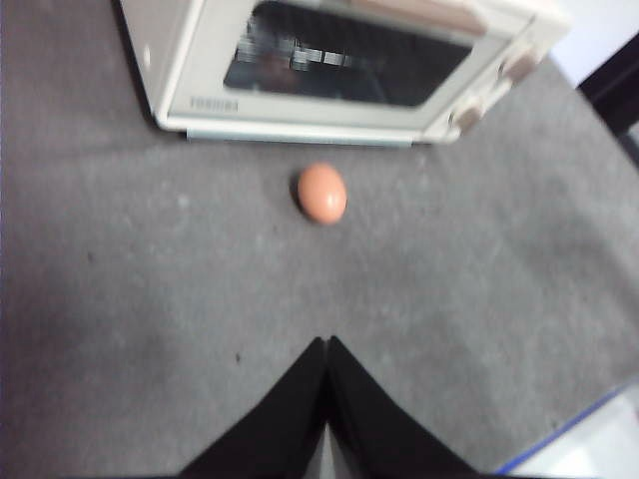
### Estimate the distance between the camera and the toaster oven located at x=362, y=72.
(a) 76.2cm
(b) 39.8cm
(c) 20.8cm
b

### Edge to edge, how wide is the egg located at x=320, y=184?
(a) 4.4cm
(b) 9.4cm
a

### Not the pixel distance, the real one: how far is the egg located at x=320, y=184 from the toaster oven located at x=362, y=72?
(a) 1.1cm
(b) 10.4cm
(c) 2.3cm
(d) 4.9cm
b

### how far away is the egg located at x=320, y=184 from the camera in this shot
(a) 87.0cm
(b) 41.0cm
b

